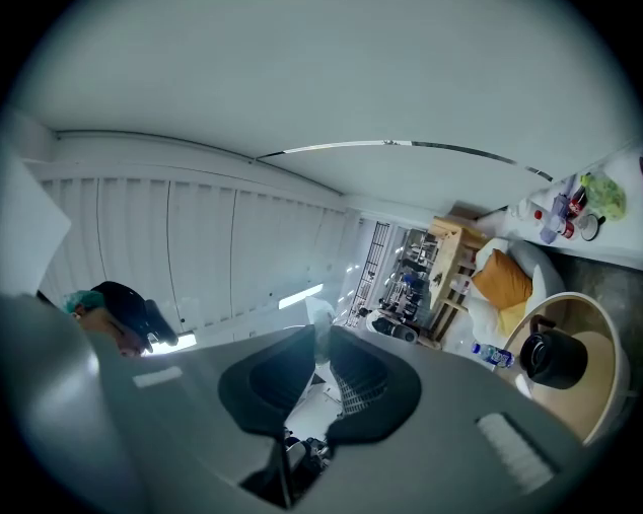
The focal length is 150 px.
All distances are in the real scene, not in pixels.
The straight-line distance between the spot at pixel [411, 294] and the spot at pixel [207, 186] is 6.95 m.
Between the spot at pixel [302, 203] and the spot at pixel [207, 186], the greater distance from the camera belongs to the spot at pixel [302, 203].
In this image, the depth of the spot at pixel [411, 294] is roughly 5.67 m.
The image puts the spot at pixel [270, 184] at a depth of 1.66 m.
The spot at pixel [205, 131] is at a depth of 0.67 m.
The actual distance between the spot at pixel [424, 171] and the spot at pixel [270, 184] is close to 1.58 m.
Measured from the camera, the spot at pixel [424, 171] is 0.77 m away.
The distance between the lens and the spot at pixel [205, 228] is 1.45 m.
